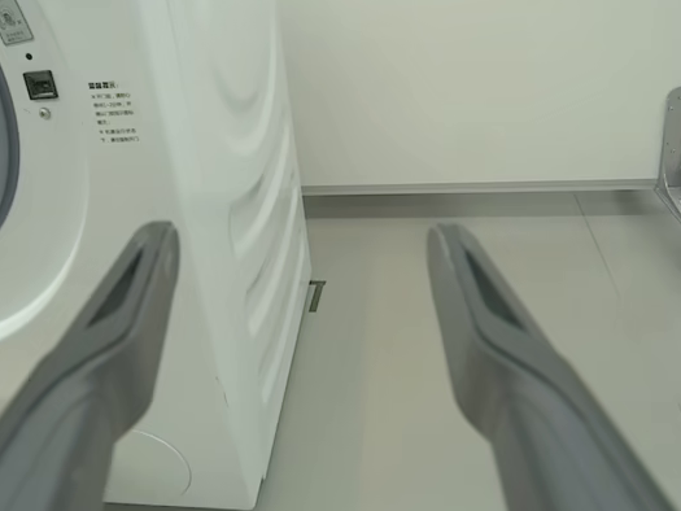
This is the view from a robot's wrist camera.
1. Range to the spot at pixel <529, 157>?
1: 0.435 m 2: 1.153 m 3: 0.708 m
2
2. Please report the distance between the lens and the spot at pixel <143, 484>.
1: 0.674 m 2: 1.475 m
1
3. camera to the spot at pixel <597, 149> longer than camera to the spot at pixel <119, 507>?
1: Yes 2: No
1
4. Is the spot at pixel <302, 52> nearer than 0.8 m to the camera or not?
1: Yes 2: No
2
5. Find out if the spot at pixel <367, 21> is farther than 2.4 m from the camera
1: No 2: Yes
1
